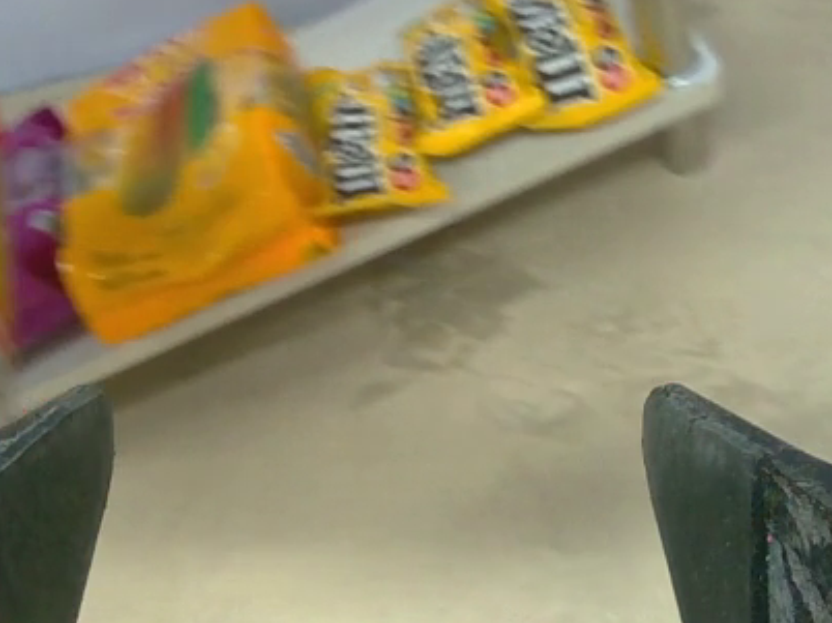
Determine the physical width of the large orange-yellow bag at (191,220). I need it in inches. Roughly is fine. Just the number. 5
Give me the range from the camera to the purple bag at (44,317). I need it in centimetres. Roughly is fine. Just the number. 46
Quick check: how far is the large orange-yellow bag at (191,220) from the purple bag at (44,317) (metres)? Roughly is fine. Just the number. 0.10
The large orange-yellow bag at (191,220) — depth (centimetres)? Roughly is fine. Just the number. 44
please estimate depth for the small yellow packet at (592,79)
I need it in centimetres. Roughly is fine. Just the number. 43
